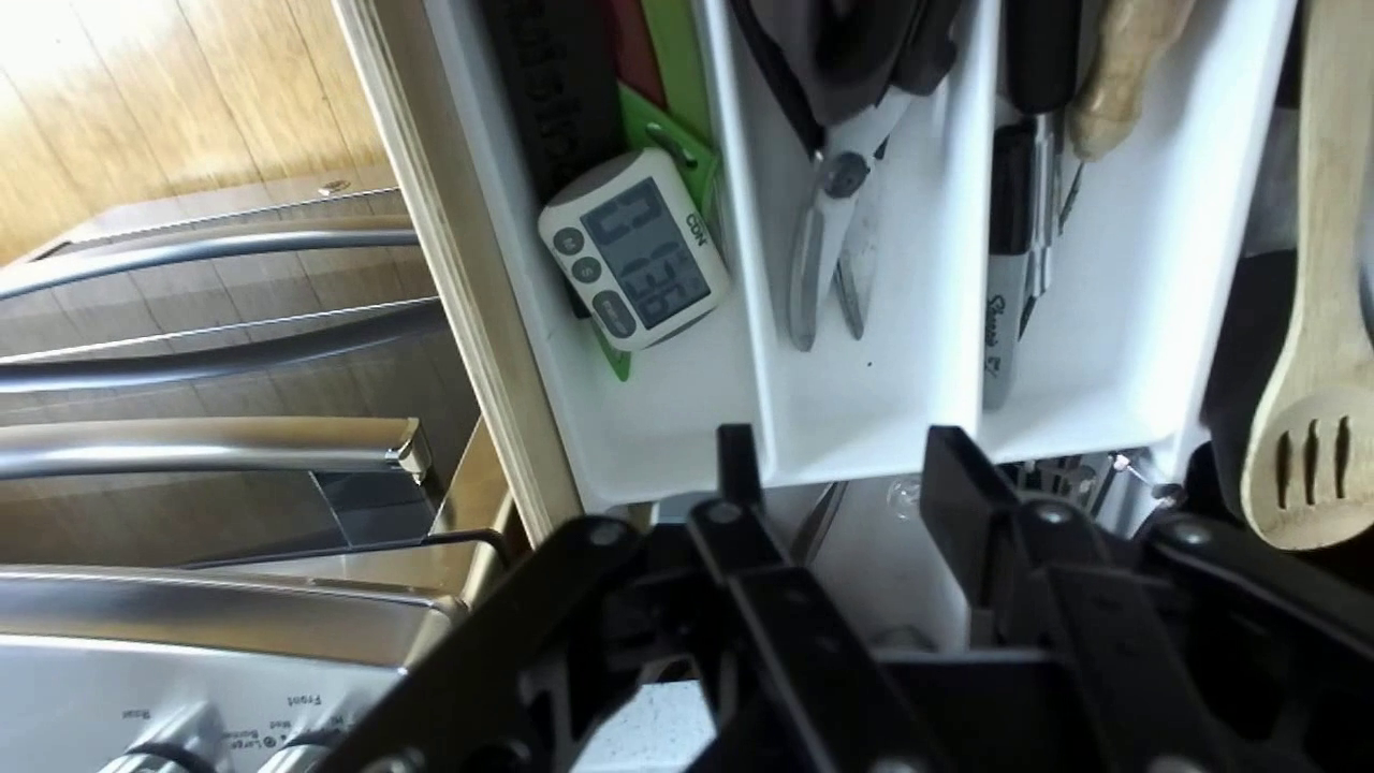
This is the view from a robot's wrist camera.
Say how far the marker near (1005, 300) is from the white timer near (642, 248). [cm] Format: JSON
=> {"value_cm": 16.3}
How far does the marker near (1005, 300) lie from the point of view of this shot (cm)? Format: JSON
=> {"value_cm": 35.2}
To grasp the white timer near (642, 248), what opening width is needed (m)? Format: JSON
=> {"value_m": 0.063}
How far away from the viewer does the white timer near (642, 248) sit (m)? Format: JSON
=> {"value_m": 0.338}
